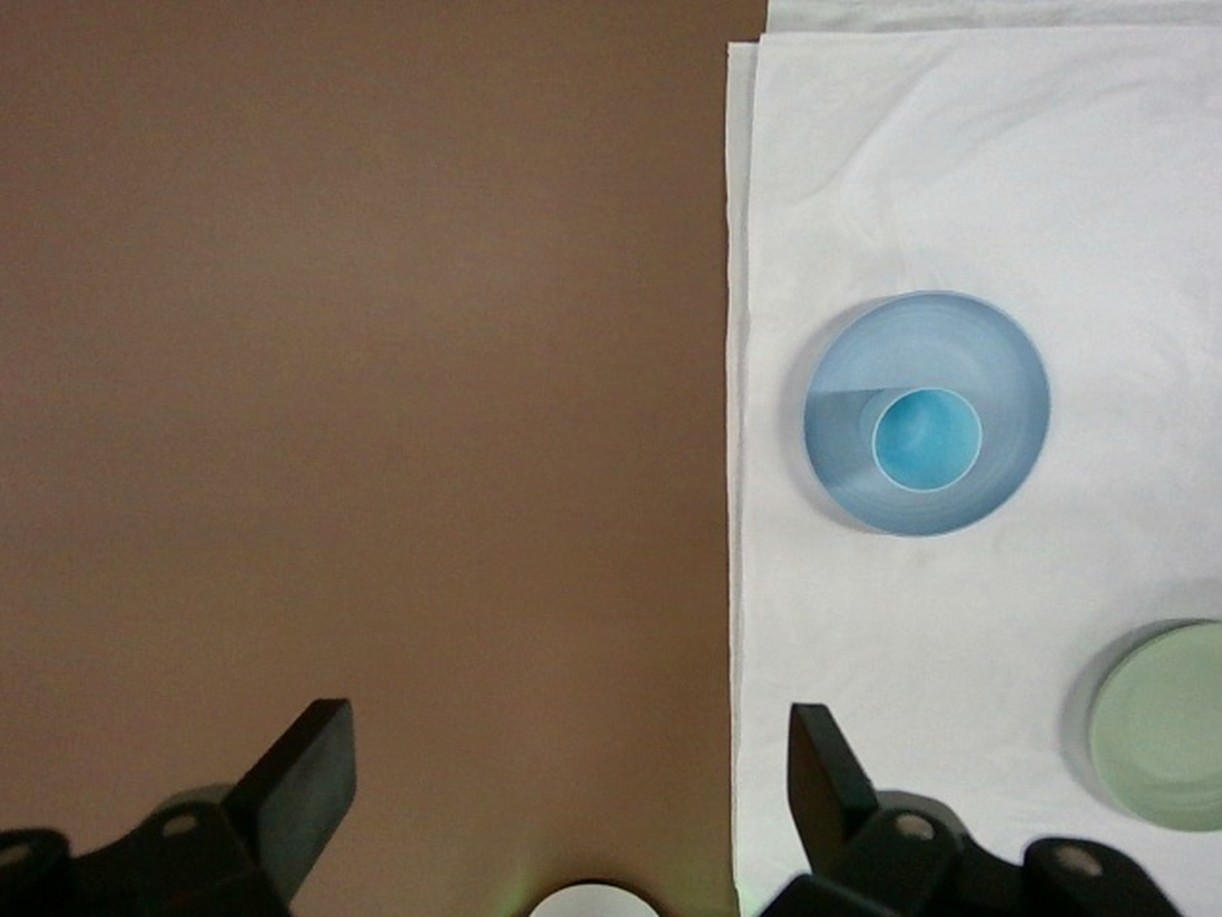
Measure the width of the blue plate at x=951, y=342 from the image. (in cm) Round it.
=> 19 cm
